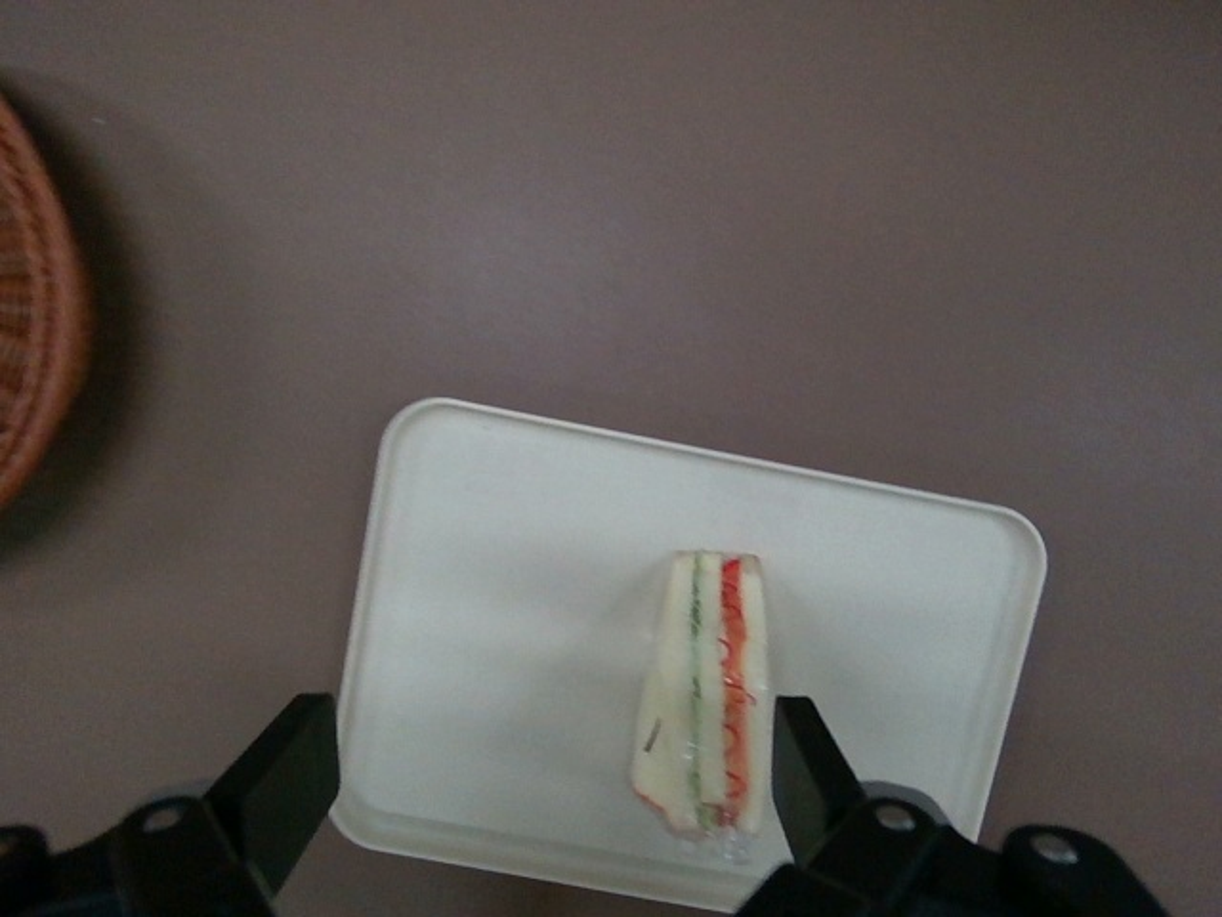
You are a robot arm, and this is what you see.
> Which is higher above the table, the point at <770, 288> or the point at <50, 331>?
point at <50, 331>
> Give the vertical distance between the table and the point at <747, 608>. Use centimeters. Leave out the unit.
1.6
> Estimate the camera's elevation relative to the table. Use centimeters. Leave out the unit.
41.7
